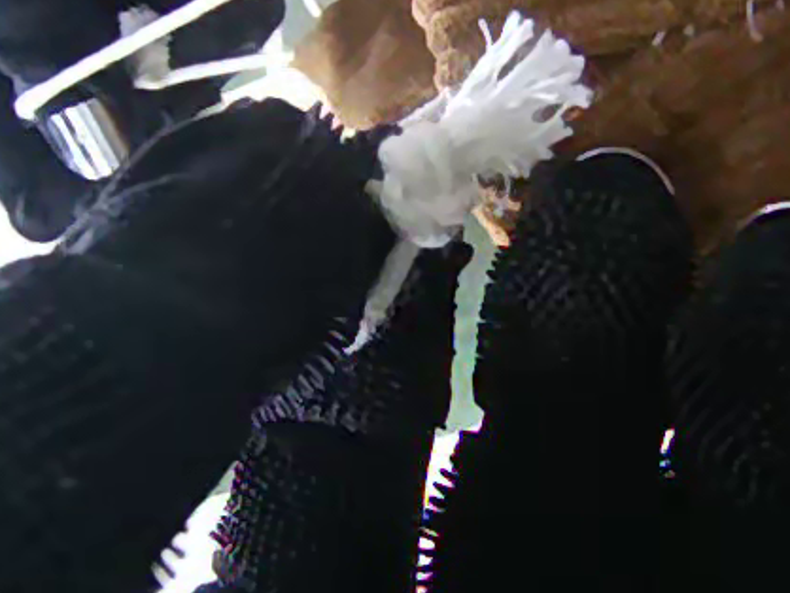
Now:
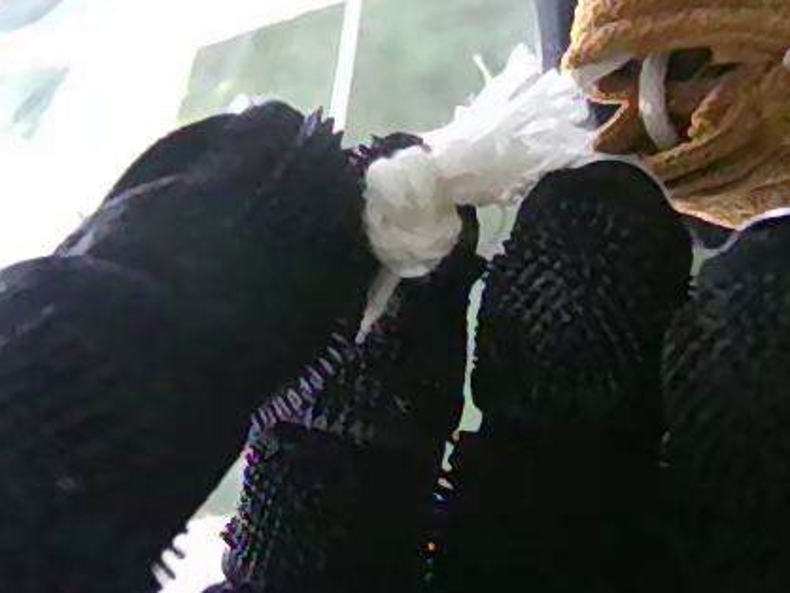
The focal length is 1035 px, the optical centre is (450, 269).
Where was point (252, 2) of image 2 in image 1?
out of view
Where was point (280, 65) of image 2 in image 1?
out of view
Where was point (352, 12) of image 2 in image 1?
hidden
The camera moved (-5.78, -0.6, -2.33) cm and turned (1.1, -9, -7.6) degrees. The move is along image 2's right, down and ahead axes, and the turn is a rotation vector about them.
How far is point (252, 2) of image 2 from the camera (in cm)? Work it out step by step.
Same point in image 1: out of view, so can't triangulate
Estimated depth ≈ 92.0 cm
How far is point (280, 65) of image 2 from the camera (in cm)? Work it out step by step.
Same point in image 1: out of view, so can't triangulate
Estimated depth ≈ 85.3 cm
